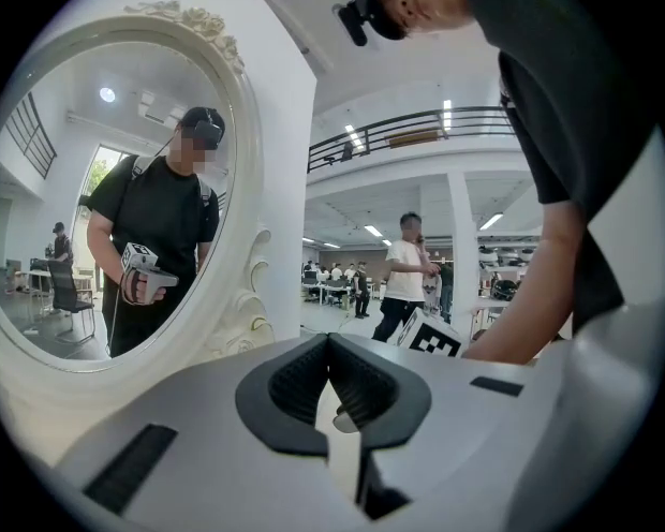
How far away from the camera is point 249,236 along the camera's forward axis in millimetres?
258

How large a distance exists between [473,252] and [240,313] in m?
2.191

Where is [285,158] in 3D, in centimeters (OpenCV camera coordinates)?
(-12.7, -29.6, 38.2)

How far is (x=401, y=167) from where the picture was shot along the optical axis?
76.46 inches

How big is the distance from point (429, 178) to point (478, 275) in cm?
138.8

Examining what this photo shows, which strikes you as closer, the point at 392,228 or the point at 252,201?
the point at 252,201

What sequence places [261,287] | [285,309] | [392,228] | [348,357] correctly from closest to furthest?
1. [348,357]
2. [261,287]
3. [285,309]
4. [392,228]

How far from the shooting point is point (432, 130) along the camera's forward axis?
180.5cm

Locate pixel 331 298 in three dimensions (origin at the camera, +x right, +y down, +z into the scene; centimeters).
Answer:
(-1.6, 103.8, 504.7)

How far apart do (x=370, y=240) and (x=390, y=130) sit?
282.1cm

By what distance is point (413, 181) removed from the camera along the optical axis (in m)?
1.997

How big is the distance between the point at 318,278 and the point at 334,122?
4274mm

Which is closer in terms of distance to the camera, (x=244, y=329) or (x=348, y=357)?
(x=348, y=357)

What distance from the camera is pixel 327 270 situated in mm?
4840

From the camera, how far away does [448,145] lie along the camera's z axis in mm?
1530

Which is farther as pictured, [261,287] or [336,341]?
[261,287]

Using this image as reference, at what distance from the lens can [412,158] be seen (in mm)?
1835

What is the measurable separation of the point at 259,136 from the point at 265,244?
225mm

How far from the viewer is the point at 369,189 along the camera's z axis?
7.716 feet

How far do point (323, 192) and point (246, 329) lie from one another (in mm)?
2722

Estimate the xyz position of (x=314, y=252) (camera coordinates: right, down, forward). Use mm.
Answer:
(-517, -392, 4670)

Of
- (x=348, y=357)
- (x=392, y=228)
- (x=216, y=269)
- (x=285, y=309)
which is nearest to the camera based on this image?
(x=348, y=357)

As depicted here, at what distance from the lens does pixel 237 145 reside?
0.769 feet
